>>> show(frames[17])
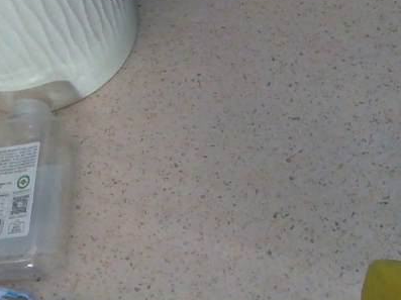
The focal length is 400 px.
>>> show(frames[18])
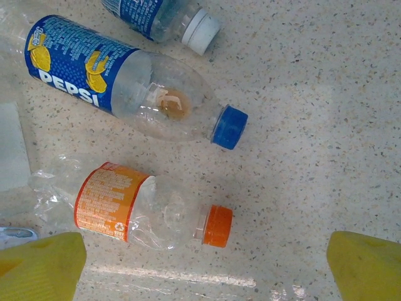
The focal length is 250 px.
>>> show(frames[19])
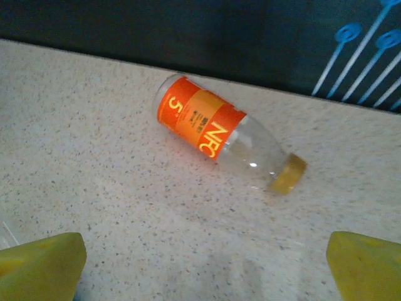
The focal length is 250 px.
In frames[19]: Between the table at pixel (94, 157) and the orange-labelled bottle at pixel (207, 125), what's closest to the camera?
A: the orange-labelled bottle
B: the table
A
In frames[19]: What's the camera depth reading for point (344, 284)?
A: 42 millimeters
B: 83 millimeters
B
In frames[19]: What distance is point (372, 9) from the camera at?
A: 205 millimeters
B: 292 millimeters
A
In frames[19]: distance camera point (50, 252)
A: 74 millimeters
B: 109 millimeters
A
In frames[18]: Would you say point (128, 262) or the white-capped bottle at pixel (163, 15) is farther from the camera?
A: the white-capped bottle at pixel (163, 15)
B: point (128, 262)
B
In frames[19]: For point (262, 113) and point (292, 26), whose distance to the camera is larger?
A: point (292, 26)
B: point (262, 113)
B
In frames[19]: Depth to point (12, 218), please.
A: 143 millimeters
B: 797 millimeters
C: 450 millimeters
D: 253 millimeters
D
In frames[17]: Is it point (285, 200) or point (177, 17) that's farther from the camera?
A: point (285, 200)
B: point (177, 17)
B
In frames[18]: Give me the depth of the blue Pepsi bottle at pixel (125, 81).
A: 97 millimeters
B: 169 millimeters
B
